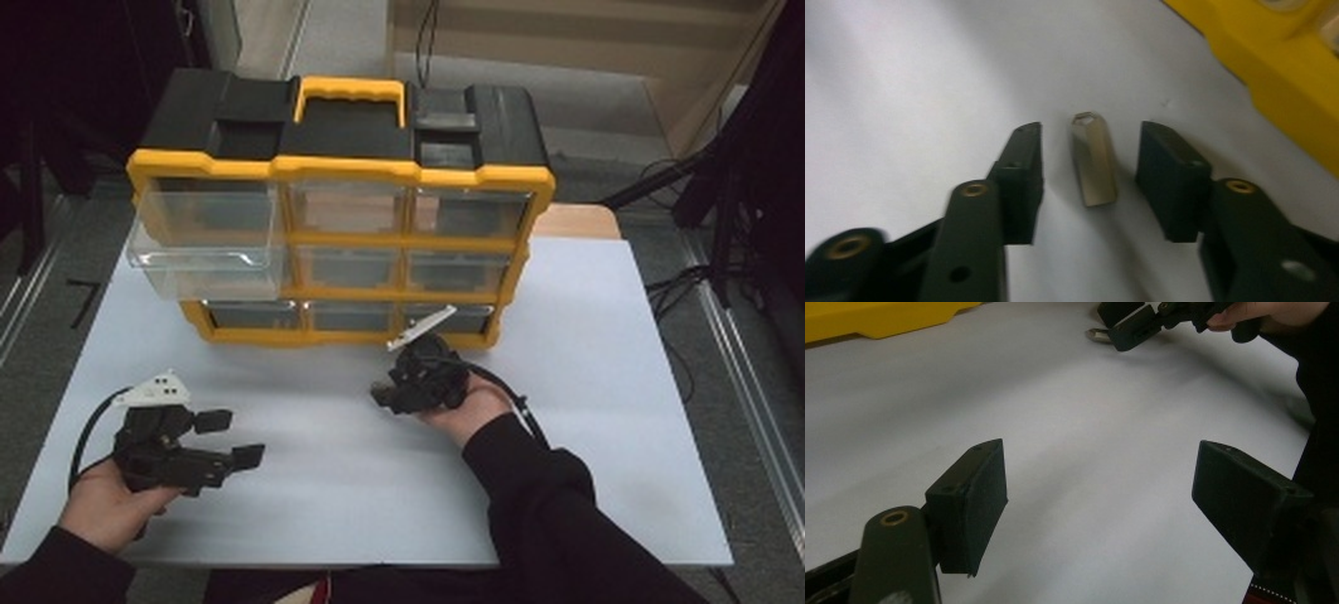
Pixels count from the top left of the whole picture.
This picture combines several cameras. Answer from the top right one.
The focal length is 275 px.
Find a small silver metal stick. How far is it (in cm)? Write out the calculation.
Pixel: (1092, 159)
Edge pixels: (1083, 112), (1103, 203)
Span in pixels = √((1103 − 1083)² + (203 − 112)²) = 93 px
Physical span ≈ 3.9 cm
Depth = focal length × physical span ÷ span in pixels = 275 × 3.9 ÷ 93 = 11.5 cm
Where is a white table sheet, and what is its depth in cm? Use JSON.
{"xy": [900, 94], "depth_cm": 13.6}
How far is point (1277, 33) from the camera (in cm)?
8.9
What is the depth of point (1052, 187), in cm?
11.2
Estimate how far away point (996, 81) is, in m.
0.130
